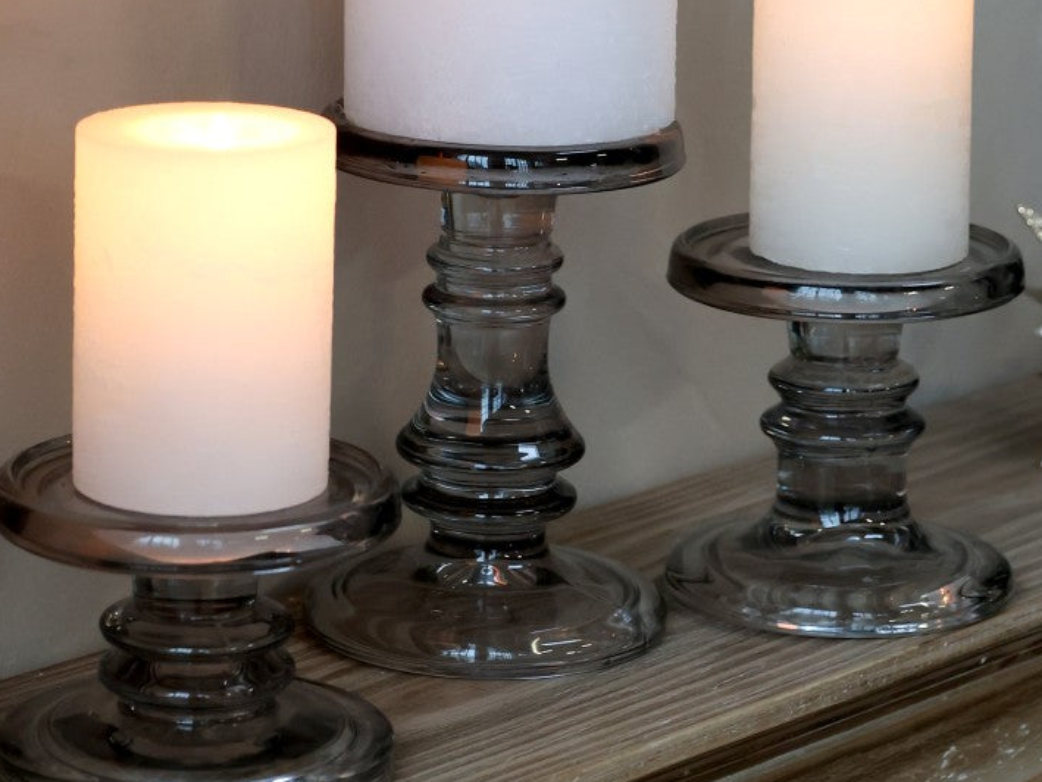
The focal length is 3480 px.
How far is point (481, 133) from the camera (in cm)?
92.4
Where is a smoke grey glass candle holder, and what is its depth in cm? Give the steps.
Position in the image: (494, 432)
Opposite edges: (481, 675), (503, 150)
Size in the image = √((503 − 481)² + (675 − 150)²) = 525 px
True size ≈ 14.7 cm
Distance = focal length × true size ÷ size in the image = 3480 × 14.7 ÷ 525 = 97.4 cm
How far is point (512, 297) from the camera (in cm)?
96.4
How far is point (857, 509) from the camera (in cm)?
102.5
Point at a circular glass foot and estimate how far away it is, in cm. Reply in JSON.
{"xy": [196, 765], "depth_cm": 87.3}
